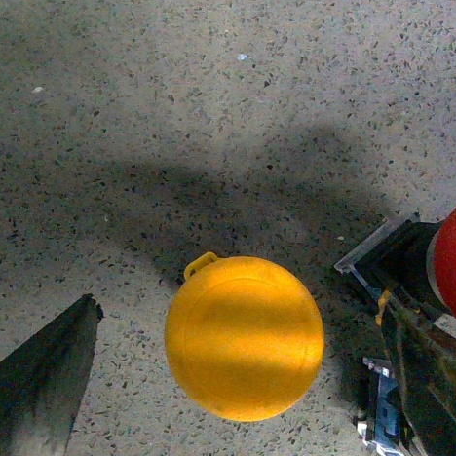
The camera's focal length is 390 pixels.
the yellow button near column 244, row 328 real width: 0.038 meters
